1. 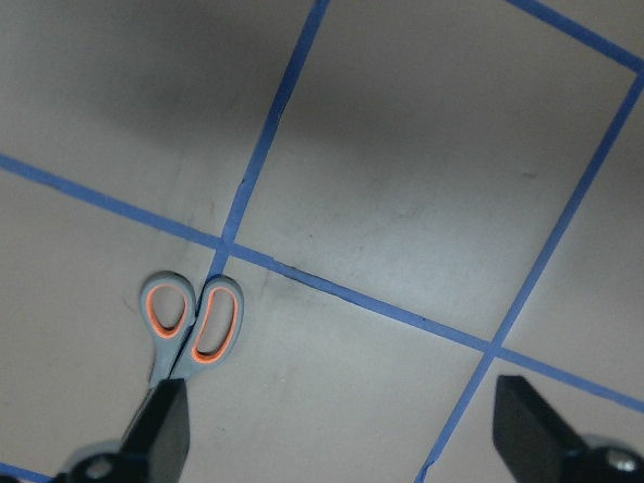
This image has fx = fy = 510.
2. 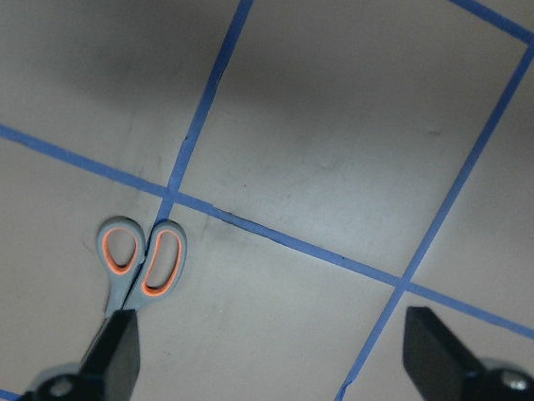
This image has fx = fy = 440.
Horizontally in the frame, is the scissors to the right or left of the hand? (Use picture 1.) left
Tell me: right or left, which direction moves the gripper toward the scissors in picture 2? left
